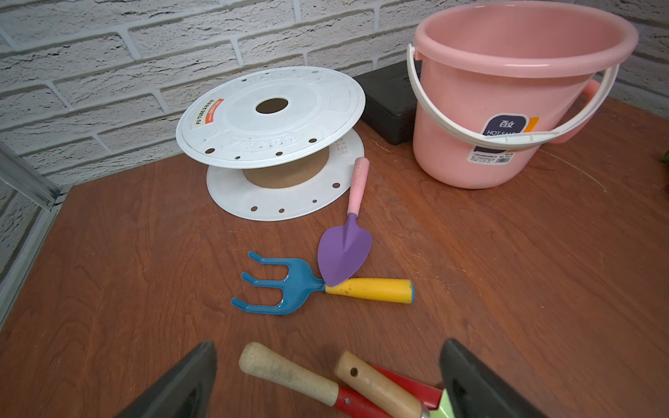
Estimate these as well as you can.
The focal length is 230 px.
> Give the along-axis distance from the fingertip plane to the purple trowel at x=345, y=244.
20.4 centimeters
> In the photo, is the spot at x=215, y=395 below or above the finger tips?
Below
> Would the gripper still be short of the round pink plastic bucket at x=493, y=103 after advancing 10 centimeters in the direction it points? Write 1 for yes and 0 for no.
1
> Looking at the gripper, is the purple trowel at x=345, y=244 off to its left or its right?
Right
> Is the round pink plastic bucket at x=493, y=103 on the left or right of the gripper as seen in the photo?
Right
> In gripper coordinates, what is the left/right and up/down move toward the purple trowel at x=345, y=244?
Right 2.1 centimeters; down 8.9 centimeters
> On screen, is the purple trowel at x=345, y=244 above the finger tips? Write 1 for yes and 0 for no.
1
